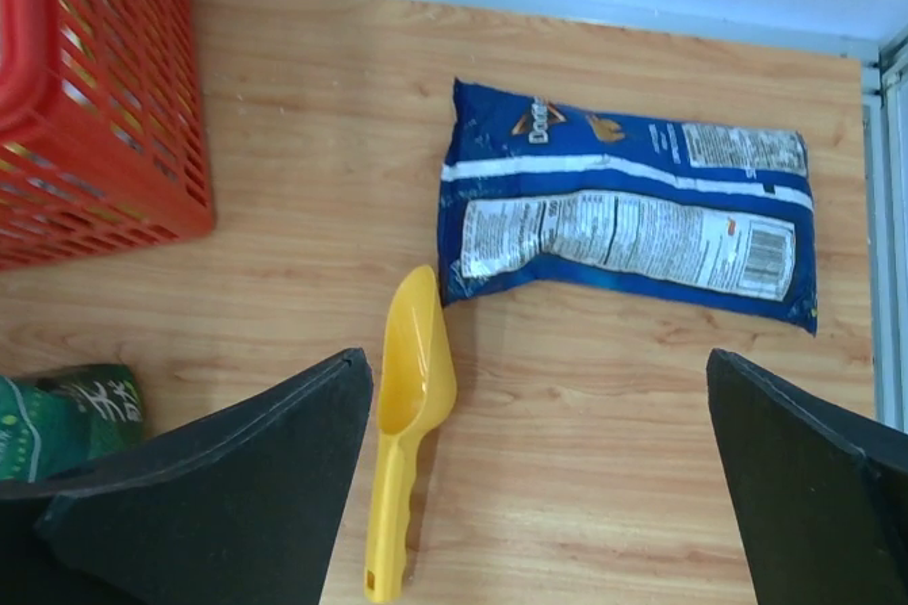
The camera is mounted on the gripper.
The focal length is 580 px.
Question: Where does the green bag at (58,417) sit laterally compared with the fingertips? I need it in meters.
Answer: left 0.26 m

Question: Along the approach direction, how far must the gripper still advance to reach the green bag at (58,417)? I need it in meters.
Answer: approximately 0.07 m

